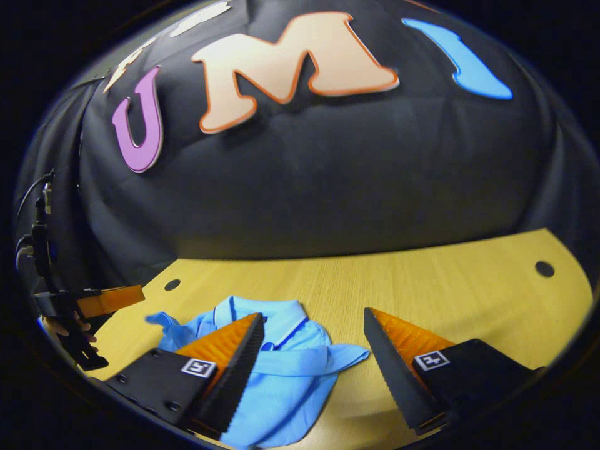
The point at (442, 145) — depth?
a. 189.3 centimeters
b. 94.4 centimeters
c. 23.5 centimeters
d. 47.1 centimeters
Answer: c. 23.5 centimeters
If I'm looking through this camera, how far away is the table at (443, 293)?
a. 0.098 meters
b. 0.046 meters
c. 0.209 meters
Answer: c. 0.209 meters
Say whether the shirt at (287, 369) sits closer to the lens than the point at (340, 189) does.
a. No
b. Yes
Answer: b. Yes
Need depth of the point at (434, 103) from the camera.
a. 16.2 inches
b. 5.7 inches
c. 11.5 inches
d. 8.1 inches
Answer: d. 8.1 inches
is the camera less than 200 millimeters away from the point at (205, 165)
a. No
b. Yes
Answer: a. No
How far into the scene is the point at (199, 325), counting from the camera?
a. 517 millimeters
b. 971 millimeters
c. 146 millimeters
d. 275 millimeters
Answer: d. 275 millimeters
